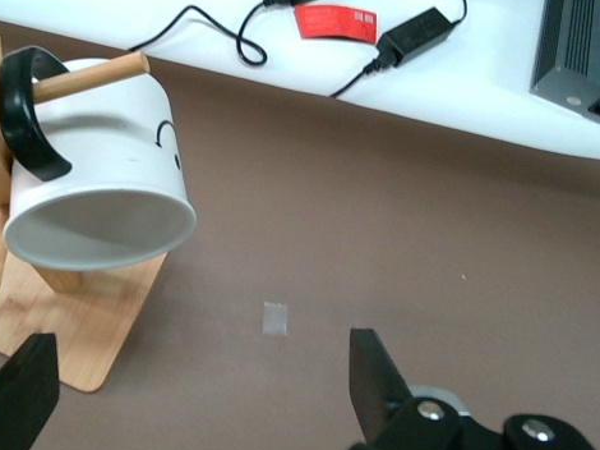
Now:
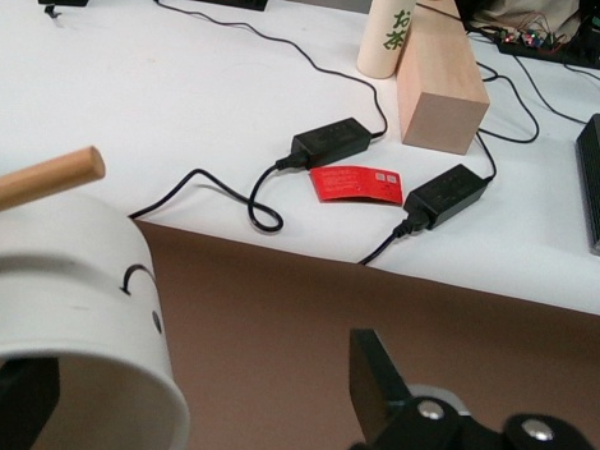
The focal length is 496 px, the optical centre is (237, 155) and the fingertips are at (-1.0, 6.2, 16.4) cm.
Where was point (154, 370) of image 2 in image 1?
[179, 198]
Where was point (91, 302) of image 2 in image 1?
[139, 154]
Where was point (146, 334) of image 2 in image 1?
[172, 174]
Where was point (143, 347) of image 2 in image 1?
[172, 184]
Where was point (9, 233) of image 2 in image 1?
[79, 99]
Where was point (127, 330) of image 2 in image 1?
[162, 174]
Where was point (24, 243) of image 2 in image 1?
[90, 106]
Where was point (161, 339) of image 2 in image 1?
[180, 174]
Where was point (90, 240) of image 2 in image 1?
[132, 104]
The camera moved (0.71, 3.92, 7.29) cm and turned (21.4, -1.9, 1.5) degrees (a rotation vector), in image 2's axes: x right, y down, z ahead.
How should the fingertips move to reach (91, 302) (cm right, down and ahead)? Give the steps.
In image 1: (139, 154)
Lens distortion: small
Without the rotation = (139, 154) rotated by (-21.4, 1.9, -1.5) degrees = (152, 350)
Parallax in x = 152 - 91 = 61 px
Pixels from centre = 152 - 237 = -85 px
Depth = (focal length × move right - pixels from centre × move ahead) / parallax = (496 × 0.71 - (-85) × 7.29) / 61 = (352.16 - (-619.65)) / 61 = 971.81 / 61 = 15.9 cm
Right of the camera = (x - centre x) × depth / focal length = (91 - 237) × 15.9 / 496 = -4.7 cm
Down from the camera = (y - centre y) × depth / focal length = (302 - 155) × 15.9 / 496 = 4.7 cm
From the fingertips = (right, down, depth) - fingertips = (-4.7, 4.7, 15.9) - (-1.0, 6.2, 16.4) = (-3.7, -1.5, -0.5) cm
Between the fingers? maybe
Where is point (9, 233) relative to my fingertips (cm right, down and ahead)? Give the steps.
In image 1: (79, 99)
Lens distortion: small
Without the rotation = (79, 99) rotated by (-21.4, 1.9, -1.5) degrees = (94, 291)
Parallax in x = 94 - 9 = 85 px
Pixels from centre = 94 - 237 = -143 px
Depth = (focal length × move right - pixels from centre × move ahead) / parallax = (496 × 0.71 - (-143) × 7.29) / 85 = (352.16 - (-1042.47)) / 85 = 1394.63 / 85 = 16.4 cm
Right of the camera = (x - centre x) × depth / focal length = (9 - 237) × 16.4 / 496 = -7.5 cm
Down from the camera = (y - centre y) × depth / focal length = (233 - 155) × 16.4 / 496 = 2.6 cm
From the fingertips = (right, down, depth) - fingertips = (-7.5, 2.6, 16.4) - (-1.0, 6.2, 16.4) = (-6.5, -3.6, 0.0) cm
Between the fingers? no
